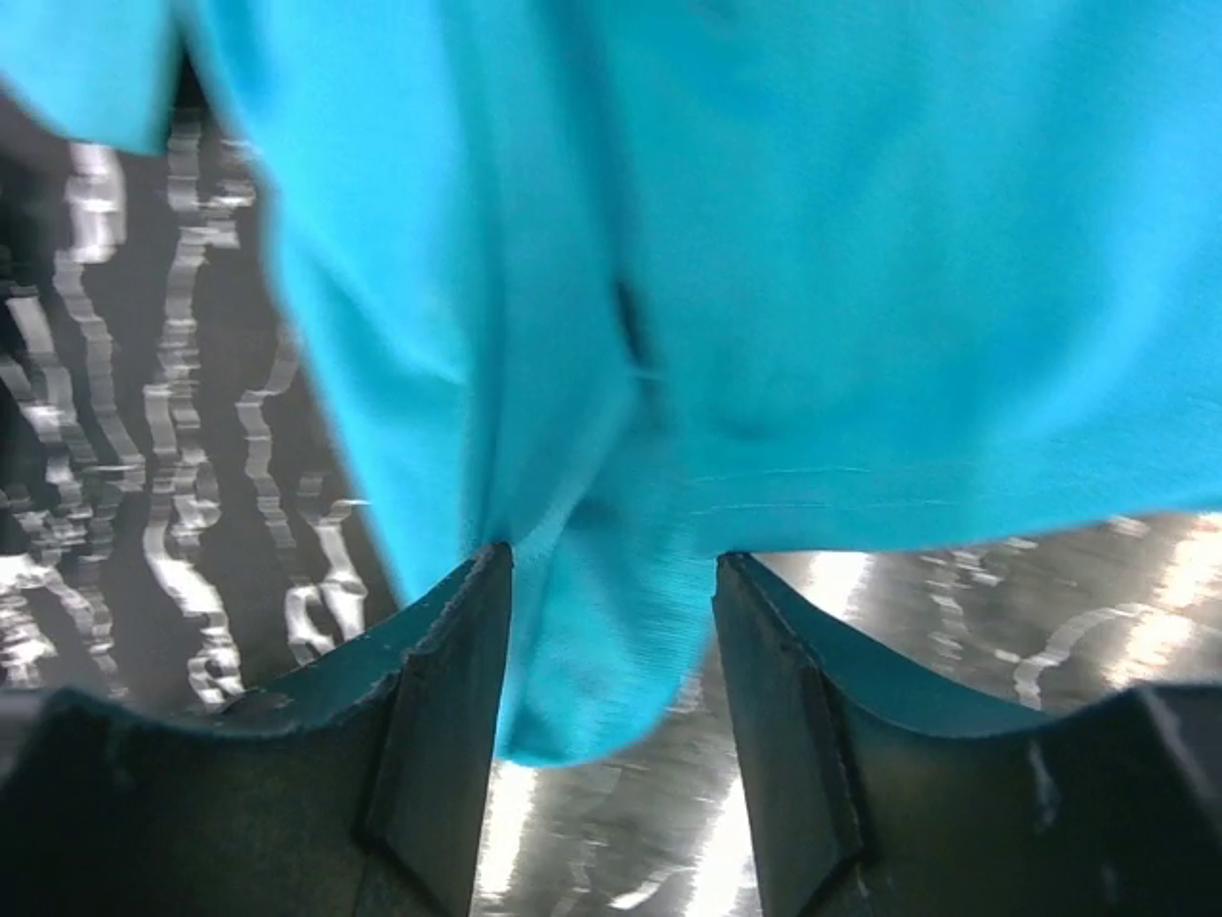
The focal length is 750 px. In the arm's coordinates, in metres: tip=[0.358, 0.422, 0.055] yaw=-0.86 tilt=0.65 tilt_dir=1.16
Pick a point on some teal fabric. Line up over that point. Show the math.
Teal fabric: at (905, 239)
Spot straight below the gripper: (643, 522)
Gap right in the picture ≈ 0.050 m
Gap up in the picture ≈ 0.061 m
Picture right, in the arm's axes = (cos(yaw), sin(yaw)) = (cos(-0.86), sin(-0.86)) = (0.652, -0.758)
Picture up, in the arm's axes = (-sin(yaw), cos(yaw)) = (0.758, 0.652)
Move = gap right · picture right + gap up · picture up = 0.050 · (0.652, -0.758) + 0.061 · (0.758, 0.652) = (0.079, 0.002) m
Goal = tip + move = (0.358, 0.422) + (0.079, 0.002) = (0.437, 0.424) m
Distance to move = √(0.079² + 0.002²) = 0.079 m
Lined up to begin with (within 0.02 m)? 0.079 ≥ 0.02, so no
